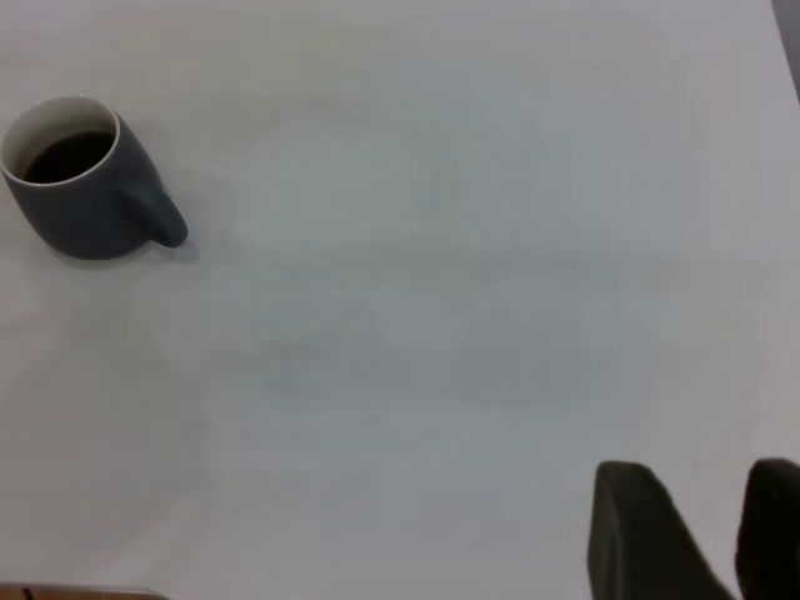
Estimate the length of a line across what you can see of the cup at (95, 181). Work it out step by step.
Real size: about 9.2 cm
Edges: (26, 218), (146, 154)
Size in the image = sqrt((146 - 26)^2 + (218 - 154)^2) = 136 px
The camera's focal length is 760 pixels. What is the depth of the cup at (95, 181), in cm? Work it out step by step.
Distance = focal length * real size / size in the image = 760 * 9.2 / 136 = 51.4 cm
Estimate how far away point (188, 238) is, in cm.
57.7
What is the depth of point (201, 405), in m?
0.512
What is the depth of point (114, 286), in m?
0.557
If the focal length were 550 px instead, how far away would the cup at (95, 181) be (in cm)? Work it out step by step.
Distance = focal length * real size / size in the image = 550 * 9.2 / 136 = 37.2 cm
